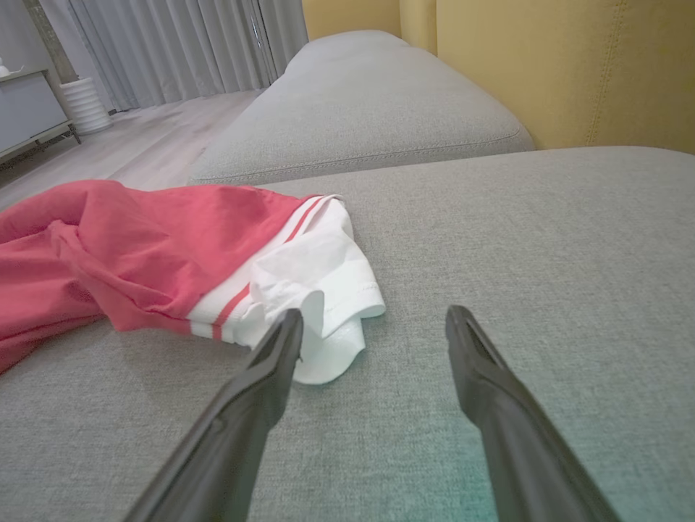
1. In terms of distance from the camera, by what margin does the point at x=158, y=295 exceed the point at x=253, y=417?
Looks like 9.8 cm.
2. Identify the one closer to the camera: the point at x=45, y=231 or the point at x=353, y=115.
The point at x=45, y=231, I think.
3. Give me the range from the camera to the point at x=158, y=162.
It's roughly 190.9 cm from the lens.
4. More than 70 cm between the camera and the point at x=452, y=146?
no
